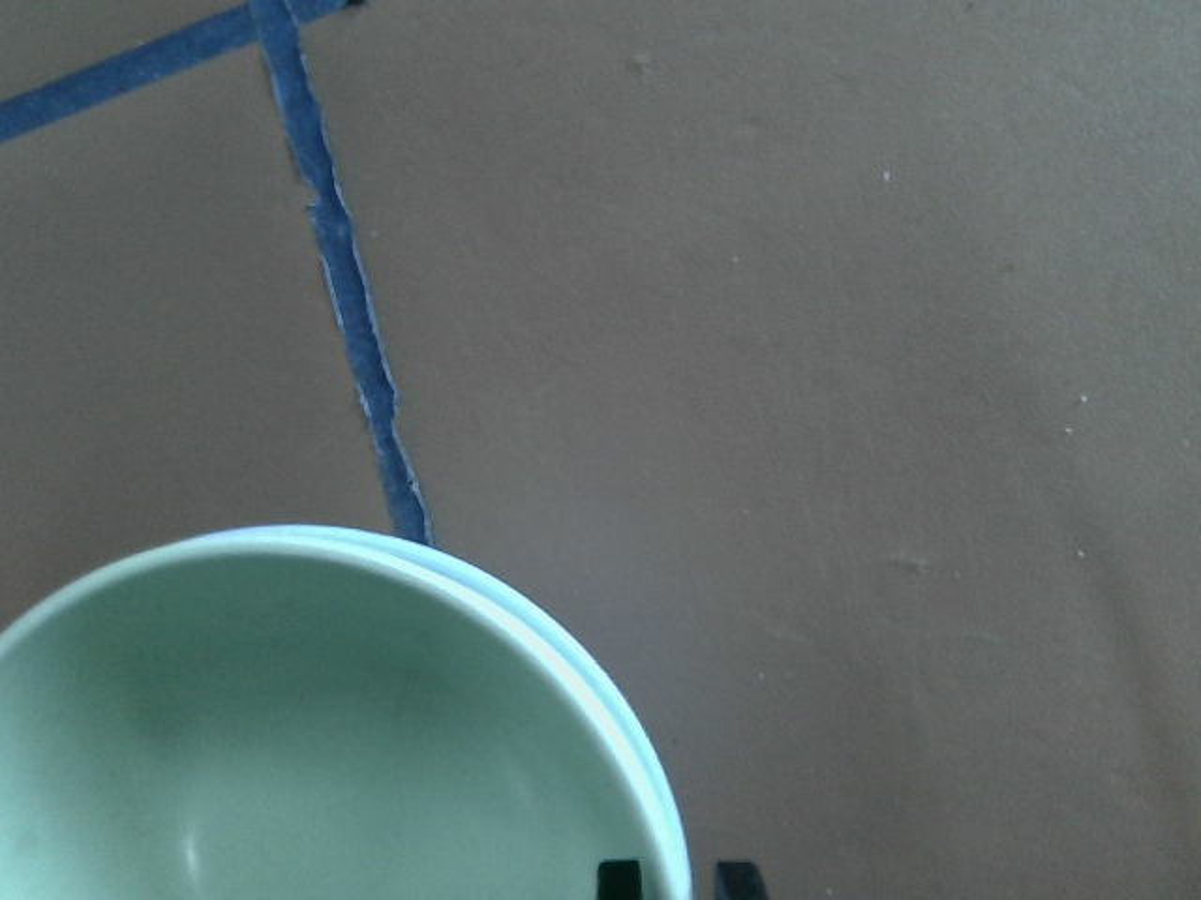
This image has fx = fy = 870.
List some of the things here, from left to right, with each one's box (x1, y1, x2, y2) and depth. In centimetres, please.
- blue tape: [0, 0, 347, 142]; 21.1 cm
- blue tape: [248, 0, 433, 544]; 20.7 cm

